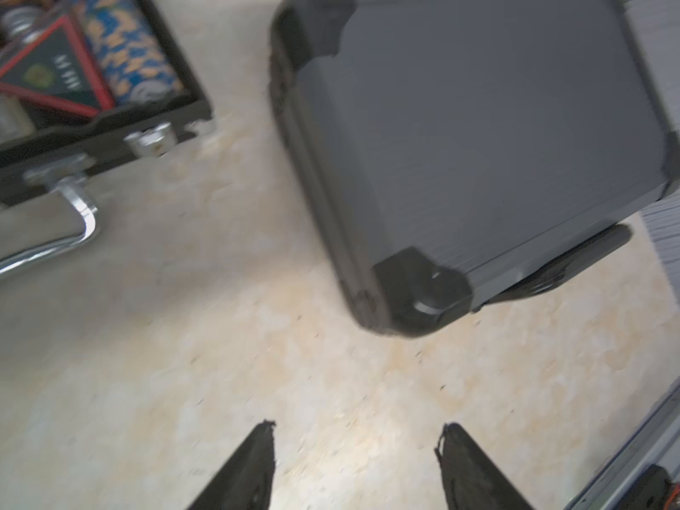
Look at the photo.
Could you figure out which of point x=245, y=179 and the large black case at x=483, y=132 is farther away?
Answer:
Point x=245, y=179
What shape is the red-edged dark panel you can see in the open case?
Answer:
A triangle
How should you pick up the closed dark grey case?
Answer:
Grip it firmly by its handle and lift slowly, in case it is heavy.
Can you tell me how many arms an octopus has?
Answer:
Eight
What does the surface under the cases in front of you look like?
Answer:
Mottled beige, like stone or tile
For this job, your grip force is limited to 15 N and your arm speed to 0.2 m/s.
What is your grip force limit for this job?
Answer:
15 N
